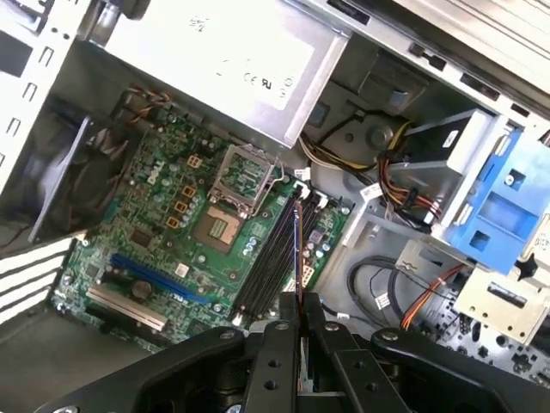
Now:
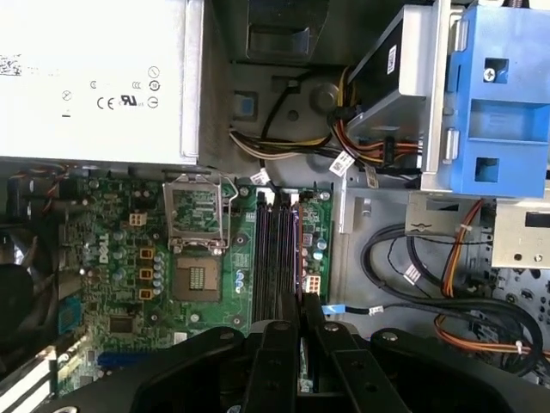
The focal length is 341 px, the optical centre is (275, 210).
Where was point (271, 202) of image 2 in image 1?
[303, 196]
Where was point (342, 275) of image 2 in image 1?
[328, 278]
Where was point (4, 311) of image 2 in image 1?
[87, 186]
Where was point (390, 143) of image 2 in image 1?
[414, 193]
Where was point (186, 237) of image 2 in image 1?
[226, 193]
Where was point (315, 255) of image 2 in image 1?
[317, 252]
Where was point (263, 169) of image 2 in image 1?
[308, 169]
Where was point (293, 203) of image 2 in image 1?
[320, 205]
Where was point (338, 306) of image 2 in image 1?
hidden
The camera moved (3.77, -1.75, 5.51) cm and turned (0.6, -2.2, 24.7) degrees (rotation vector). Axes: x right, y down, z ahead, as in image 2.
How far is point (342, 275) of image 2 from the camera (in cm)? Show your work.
In image 1: (328, 278)
Lens distortion: small
Corrected for the turn = (328, 278) rotated by (-0.6, 2.2, -24.7) degrees = (366, 251)
Parallax in x = 366 - 342 = 24 px
Pixels from centre = 366 - 275 = 91 px
Depth = (focal length · move right - pixels from centre · move ahead) / parallax = (341 · 3.77 - 91 · 5.51) / 24 = (1285.57 - 501.41) / 24 = 784.16 / 24 = 32.7 cm
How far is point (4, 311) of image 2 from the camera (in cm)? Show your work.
In image 1: (87, 186)
Lens distortion: small
Corrected for the turn = (87, 186) rotated by (-0.6, 2.2, -24.7) degrees = (111, 266)
Parallax in x = 111 - 4 = 107 px
Pixels from centre = 111 - 275 = -164 px
Depth = (focal length · move right - pixels from centre · move ahead) / parallax = (341 · 3.77 - (-164) · 5.51) / 107 = (1285.57 - (-903.64)) / 107 = 2189.21 / 107 = 20.5 cm
